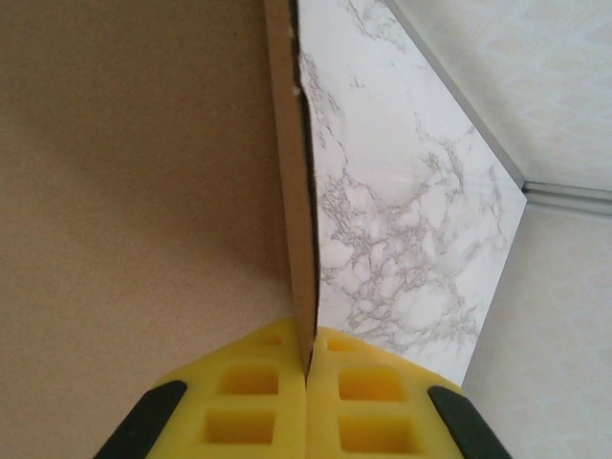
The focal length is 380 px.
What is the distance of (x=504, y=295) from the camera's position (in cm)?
61.4

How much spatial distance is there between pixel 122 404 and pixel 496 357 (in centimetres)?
63.0

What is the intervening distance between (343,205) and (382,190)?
4.8 cm

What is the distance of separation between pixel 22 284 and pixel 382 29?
0.277 metres

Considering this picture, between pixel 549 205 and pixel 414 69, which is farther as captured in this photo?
pixel 549 205

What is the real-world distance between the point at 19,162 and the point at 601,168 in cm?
58.3

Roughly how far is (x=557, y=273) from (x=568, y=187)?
13.4 centimetres

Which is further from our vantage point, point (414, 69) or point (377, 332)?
point (377, 332)

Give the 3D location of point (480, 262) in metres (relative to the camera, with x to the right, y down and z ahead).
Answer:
(0.243, 0.048, 0.515)

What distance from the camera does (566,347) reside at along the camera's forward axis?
1.798 feet

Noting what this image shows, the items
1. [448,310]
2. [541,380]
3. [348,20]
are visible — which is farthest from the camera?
[541,380]

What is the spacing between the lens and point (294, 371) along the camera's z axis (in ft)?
0.222

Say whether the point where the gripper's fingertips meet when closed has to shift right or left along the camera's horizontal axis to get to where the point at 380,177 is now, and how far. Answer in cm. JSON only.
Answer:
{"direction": "right", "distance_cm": 6.3}

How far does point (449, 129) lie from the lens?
378 mm

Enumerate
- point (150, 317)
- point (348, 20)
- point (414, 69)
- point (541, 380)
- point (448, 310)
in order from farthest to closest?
point (541, 380) > point (448, 310) > point (414, 69) > point (348, 20) > point (150, 317)

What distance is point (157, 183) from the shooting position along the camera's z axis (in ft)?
0.329

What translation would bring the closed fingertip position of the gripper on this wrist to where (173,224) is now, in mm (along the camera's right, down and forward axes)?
(-37, -31, 8)

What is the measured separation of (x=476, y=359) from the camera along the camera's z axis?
61.6cm

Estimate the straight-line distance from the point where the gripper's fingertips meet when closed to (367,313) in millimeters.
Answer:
268

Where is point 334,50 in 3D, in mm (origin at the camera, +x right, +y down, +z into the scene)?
(20, -120, 252)

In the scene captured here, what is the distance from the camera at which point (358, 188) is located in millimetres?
302

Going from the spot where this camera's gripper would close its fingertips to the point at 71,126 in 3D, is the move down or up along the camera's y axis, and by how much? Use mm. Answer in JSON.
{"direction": "up", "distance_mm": 55}

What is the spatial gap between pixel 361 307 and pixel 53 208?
283 millimetres

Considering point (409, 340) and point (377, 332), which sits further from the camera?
point (409, 340)

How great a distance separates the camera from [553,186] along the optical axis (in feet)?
1.916

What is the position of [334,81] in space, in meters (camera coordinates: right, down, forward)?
(0.020, -0.101, 0.258)

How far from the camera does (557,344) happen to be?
55.6 cm
